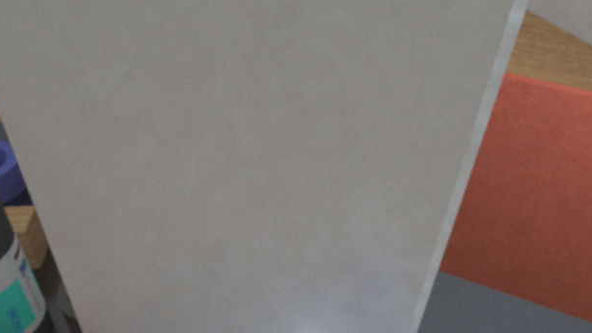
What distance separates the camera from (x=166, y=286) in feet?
1.214

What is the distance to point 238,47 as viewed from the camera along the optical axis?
0.789 ft

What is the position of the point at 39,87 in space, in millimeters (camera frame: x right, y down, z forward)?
(-144, -44, 288)

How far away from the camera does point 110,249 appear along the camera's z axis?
1.182ft

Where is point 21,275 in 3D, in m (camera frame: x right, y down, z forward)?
(-0.283, 0.113, 0.521)

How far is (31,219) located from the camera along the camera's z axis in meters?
0.656

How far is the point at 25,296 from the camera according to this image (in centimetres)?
53.1

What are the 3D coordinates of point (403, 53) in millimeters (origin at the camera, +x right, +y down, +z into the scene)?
(47, -49, 221)

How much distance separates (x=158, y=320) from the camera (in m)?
0.401

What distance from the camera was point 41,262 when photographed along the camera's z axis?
679 mm

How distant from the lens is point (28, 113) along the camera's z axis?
30.2 centimetres

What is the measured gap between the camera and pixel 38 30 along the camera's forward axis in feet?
0.869
